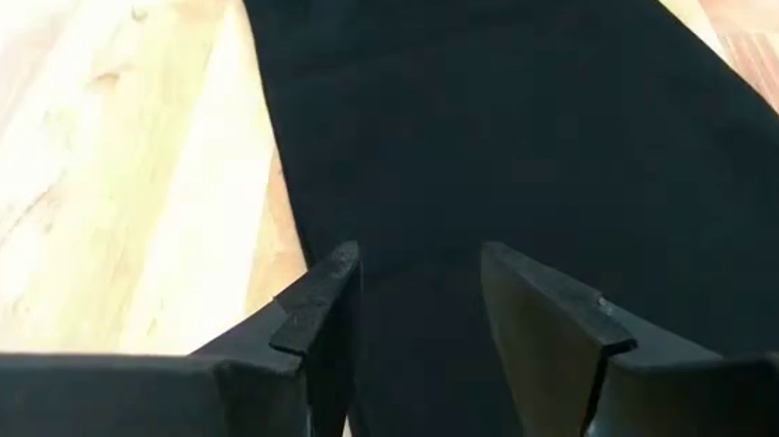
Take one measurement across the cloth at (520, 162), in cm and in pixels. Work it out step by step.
Actual span ≈ 24.7 cm
Edges: (296, 216), (767, 104)
Span in the image = sqrt((767 - 296)^2 + (216 - 104)^2) = 484 px
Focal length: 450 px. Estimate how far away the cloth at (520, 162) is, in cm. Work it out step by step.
Distance = focal length * actual span / span in the image = 450 * 24.7 / 484 = 23.0 cm
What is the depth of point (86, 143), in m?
0.232
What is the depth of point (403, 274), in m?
0.193
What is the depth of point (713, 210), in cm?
19.8
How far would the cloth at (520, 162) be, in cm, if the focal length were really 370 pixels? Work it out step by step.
Distance = focal length * actual span / span in the image = 370 * 24.7 / 484 = 18.9 cm
